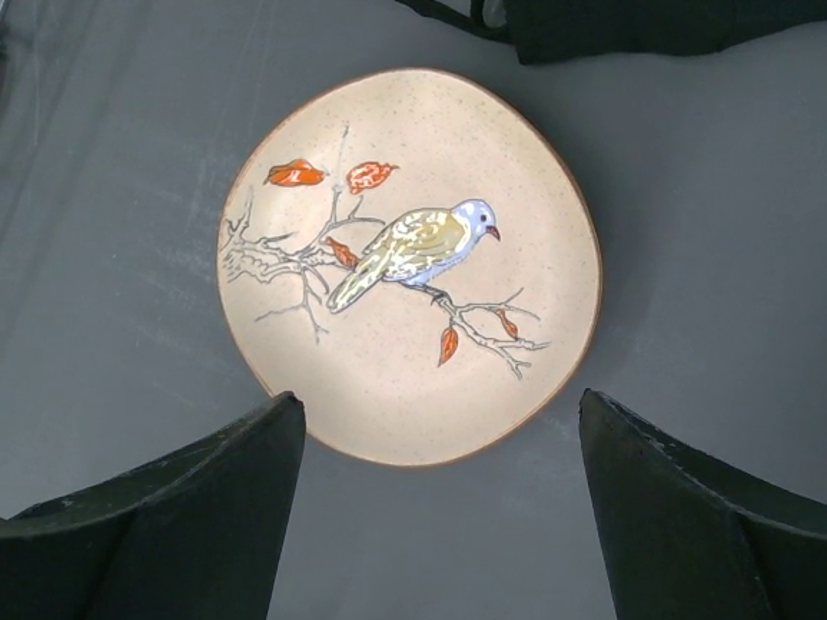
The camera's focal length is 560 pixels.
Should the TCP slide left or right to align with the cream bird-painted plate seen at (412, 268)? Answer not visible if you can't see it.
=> Easy: left.
